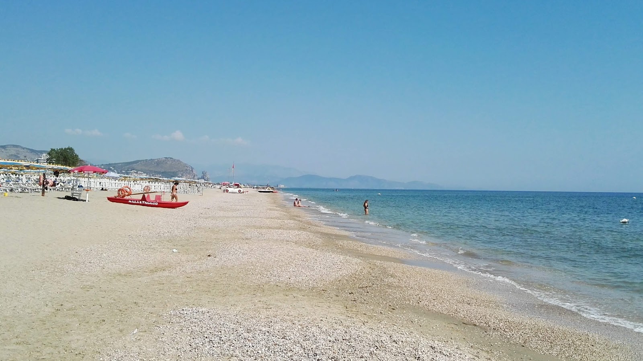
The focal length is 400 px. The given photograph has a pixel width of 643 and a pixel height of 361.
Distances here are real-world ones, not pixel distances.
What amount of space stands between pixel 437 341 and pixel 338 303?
2075mm

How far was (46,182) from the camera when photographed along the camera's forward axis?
2764 cm

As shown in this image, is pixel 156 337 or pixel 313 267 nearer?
pixel 156 337

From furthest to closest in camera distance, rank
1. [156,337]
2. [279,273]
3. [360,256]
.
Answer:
[360,256] > [279,273] > [156,337]

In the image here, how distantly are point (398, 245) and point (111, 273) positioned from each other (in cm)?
1170

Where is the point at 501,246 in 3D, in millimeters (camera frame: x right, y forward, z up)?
(8063, 17953, -2939)

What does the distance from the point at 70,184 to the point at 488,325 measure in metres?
41.8

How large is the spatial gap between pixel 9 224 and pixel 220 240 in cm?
637

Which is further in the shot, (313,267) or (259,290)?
(313,267)

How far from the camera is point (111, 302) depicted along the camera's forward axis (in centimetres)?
641

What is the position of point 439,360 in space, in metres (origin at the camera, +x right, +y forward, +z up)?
(1.44, 4.91, -2.21)

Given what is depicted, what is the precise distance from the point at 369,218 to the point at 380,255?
59.6 ft

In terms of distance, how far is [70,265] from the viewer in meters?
8.49

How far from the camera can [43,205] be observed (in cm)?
1858

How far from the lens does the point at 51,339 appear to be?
16.2 ft

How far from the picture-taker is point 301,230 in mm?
19328

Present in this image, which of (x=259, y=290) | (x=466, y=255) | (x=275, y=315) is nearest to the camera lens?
(x=275, y=315)

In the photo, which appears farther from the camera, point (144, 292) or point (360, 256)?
point (360, 256)

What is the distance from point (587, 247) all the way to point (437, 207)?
34.9 m

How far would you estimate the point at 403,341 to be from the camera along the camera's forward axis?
17.9 feet

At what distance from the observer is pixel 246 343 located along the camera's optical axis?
501 cm

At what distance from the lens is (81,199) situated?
24000mm

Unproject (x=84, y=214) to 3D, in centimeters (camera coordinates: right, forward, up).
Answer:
(-1015, 1722, -144)
